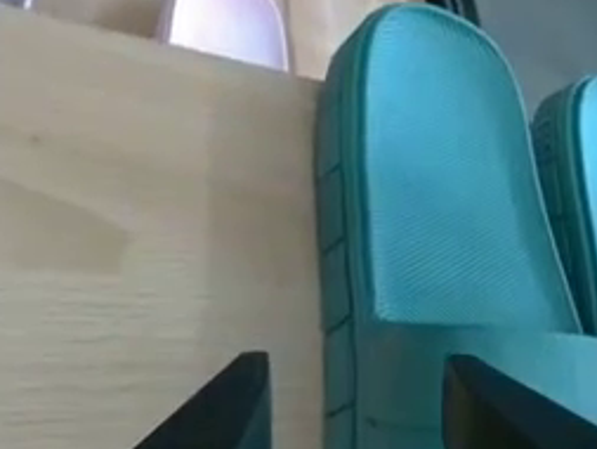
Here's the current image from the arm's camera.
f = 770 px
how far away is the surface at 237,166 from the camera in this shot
I'd say 24.1 cm.
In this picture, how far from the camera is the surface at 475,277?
It's roughly 23.6 cm from the lens.
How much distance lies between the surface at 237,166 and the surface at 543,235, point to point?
Somewhere around 10.7 cm.
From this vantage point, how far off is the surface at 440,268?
The camera is 23.0 cm from the surface at 440,268.
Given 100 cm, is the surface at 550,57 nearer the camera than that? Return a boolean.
False
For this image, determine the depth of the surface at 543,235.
Depth: 26.2 cm.
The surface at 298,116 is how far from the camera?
26.4 cm, roughly.
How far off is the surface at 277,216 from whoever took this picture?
The depth is 24.2 cm.
